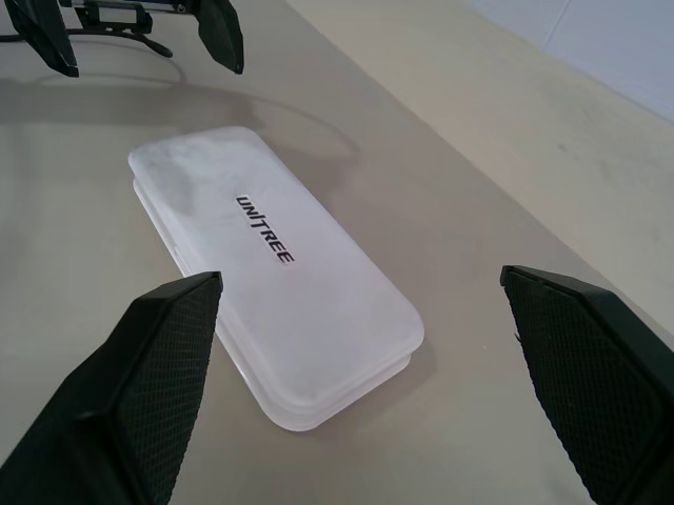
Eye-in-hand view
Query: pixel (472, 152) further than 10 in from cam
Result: yep
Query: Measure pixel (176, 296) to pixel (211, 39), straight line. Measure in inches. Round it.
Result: 10
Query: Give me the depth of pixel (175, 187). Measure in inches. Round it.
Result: 10
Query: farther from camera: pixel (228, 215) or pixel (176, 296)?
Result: pixel (228, 215)
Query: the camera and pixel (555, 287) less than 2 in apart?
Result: nope
